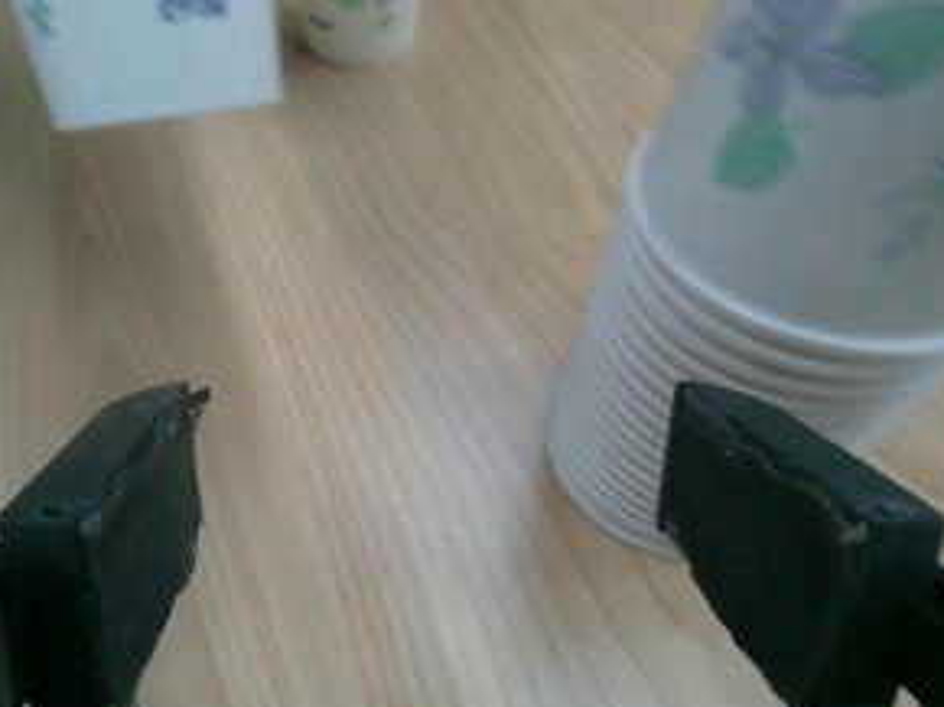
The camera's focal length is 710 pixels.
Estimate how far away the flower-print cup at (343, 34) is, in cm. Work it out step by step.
Actual span ≈ 5.1 cm
Edge pixels: (304, 34), (415, 34)
Span in pixels = 415 − 304 = 111 px
Depth = focal length × actual span ÷ span in pixels = 710 × 5.1 ÷ 111 = 32.6 cm
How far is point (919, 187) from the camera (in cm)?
9.5
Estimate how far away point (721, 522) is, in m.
0.086
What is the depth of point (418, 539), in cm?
19.9
